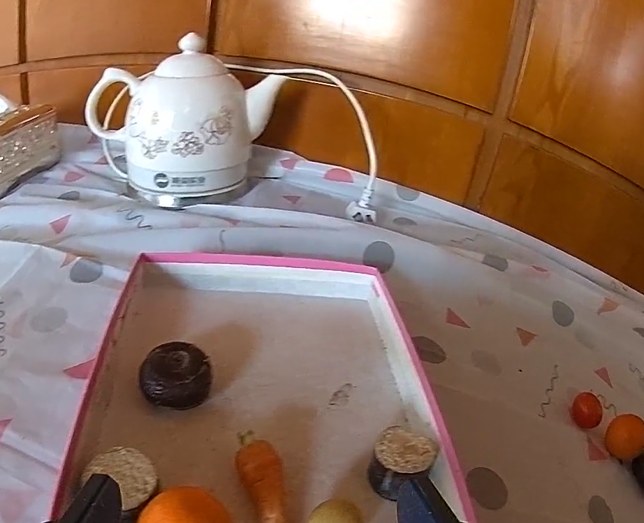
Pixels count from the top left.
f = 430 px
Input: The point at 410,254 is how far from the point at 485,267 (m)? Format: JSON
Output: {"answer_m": 0.089}
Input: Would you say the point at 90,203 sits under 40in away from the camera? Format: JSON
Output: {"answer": true}
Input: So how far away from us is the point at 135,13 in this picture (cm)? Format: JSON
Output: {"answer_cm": 53.2}
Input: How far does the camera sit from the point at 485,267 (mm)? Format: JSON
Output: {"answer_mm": 433}
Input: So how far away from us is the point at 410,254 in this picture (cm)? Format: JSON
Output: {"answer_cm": 41.6}
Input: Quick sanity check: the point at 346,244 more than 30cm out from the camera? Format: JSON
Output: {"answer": true}
